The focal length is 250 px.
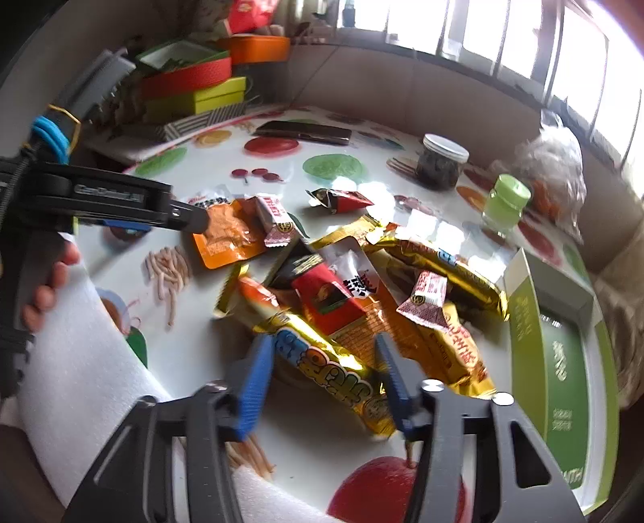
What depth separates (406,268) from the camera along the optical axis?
19.3 cm

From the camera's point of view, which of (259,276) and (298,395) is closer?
(298,395)

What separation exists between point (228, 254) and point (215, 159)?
0.663 ft

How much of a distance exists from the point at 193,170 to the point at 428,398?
33.5 cm

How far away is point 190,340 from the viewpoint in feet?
0.447

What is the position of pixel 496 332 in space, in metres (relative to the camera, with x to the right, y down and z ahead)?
(0.140, 0.047, 0.159)

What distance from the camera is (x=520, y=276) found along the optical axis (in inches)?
6.59

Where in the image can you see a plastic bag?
(556, 173)

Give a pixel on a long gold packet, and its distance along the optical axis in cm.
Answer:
[322, 358], 11.0 cm

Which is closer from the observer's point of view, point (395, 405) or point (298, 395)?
point (395, 405)

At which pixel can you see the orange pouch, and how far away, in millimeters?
(226, 237), 185 millimeters

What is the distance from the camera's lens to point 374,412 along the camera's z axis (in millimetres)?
103

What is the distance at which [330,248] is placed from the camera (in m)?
0.166

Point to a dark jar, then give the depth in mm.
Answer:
(441, 165), 288 mm

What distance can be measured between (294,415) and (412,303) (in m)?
0.092

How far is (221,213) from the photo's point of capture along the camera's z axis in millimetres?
203

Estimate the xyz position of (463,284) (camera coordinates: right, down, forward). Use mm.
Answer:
(111, 8, 170)

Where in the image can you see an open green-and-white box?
(564, 342)

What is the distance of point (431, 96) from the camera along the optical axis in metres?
0.421

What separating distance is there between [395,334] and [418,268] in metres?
0.066

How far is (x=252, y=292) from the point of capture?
13.5 cm

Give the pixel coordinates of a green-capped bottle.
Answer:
(505, 201)
